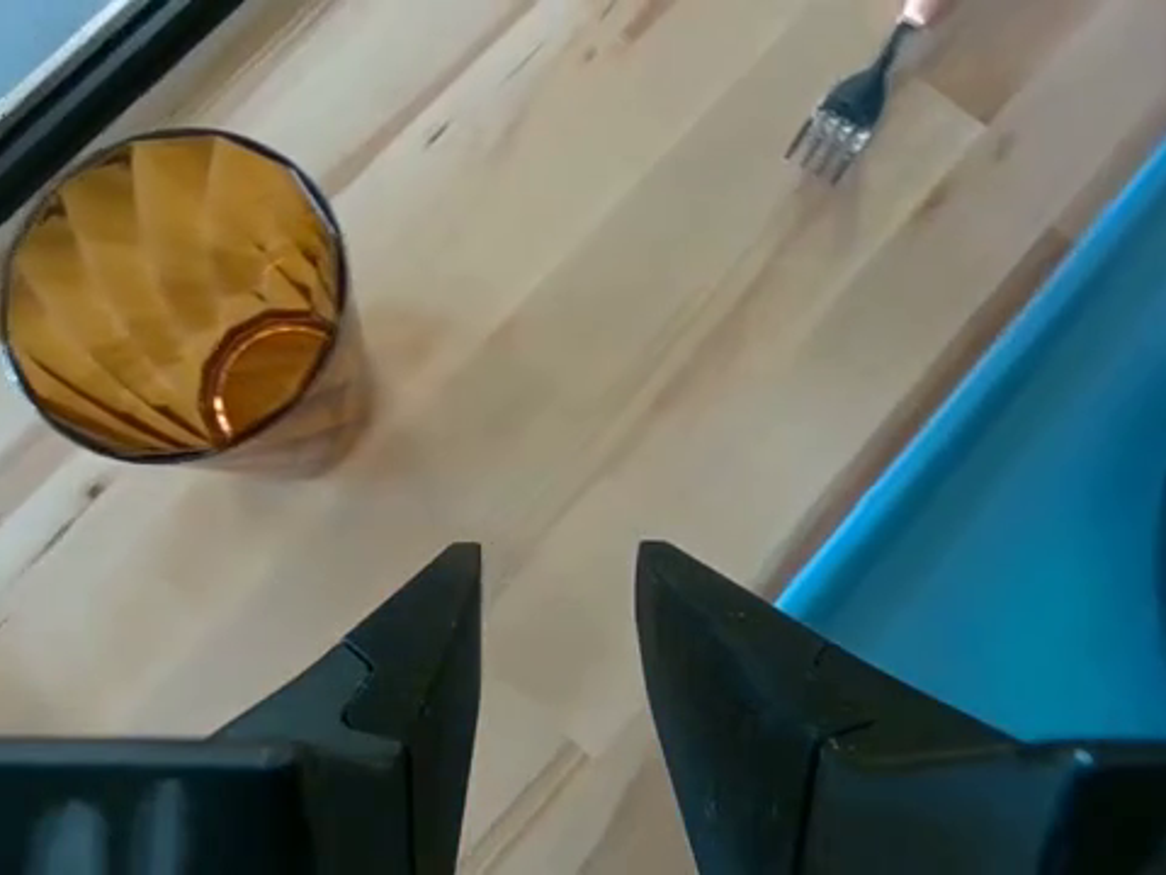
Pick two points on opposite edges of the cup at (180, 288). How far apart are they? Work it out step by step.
True size ≈ 9.0 cm
Edges: (49, 421), (299, 170)
Size in the image = √((299 - 49)² + (421 - 170)²) = 354 px
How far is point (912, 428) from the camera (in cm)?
30.3
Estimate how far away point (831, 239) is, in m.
0.318
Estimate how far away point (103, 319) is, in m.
0.237
